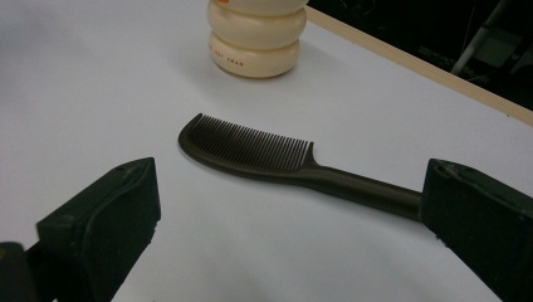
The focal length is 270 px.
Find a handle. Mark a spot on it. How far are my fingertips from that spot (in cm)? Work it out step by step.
Where the fingertips would meet: at (287, 166), depth ≈ 11.2 cm
Handle: at (372, 193), depth ≈ 18.6 cm
Forward = object depth - fingertip depth = 18.6 - 11.2 = 7.4 cm
Right of the fingertips ≈ 6.4 cm
Down from the fingertips ≈ 2.2 cm
Distance = √(forward² + right² + down²) = √(7.4² + 6.4² + 2.2²) = 10.0 cm
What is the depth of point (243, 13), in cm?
24.1
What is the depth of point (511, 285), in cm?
6.3
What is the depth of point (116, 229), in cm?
6.5
